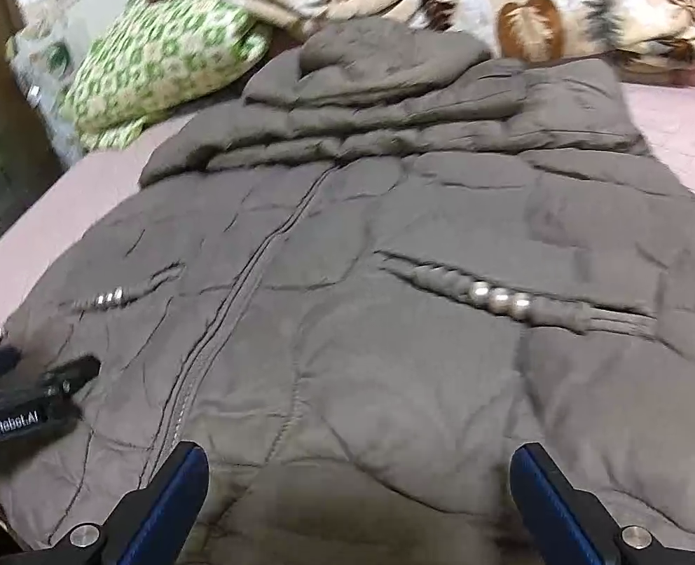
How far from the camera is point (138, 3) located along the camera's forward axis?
0.794 meters

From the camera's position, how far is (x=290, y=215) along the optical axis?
0.296m

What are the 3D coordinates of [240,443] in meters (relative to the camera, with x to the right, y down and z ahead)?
(-0.041, 0.061, 0.153)

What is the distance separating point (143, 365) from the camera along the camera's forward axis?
200mm

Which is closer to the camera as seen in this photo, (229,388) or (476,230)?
(229,388)

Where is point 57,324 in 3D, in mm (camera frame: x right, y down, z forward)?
(-214, 25, 266)

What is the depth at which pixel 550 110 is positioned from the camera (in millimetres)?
310

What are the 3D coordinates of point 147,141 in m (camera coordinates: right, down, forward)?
(-0.385, -0.280, 0.743)

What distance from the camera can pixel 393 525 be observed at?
0.117m

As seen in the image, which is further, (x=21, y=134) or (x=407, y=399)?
(x=21, y=134)

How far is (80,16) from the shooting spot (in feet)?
3.196

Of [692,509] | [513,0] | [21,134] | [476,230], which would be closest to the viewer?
[692,509]

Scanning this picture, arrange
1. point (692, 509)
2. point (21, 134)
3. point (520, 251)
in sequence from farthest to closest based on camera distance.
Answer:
point (21, 134) → point (520, 251) → point (692, 509)

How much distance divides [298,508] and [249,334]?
92 mm

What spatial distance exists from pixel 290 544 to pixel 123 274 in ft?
0.806

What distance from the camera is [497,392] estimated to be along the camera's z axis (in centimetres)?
14.5

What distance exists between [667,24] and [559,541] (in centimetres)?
73.8

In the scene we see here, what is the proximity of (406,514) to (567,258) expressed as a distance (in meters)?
0.140

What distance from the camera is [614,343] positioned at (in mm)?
141

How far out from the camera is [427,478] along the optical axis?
0.415ft

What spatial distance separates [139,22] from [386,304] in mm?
883

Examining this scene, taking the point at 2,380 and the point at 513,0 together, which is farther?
the point at 513,0

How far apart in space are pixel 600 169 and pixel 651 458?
204 mm
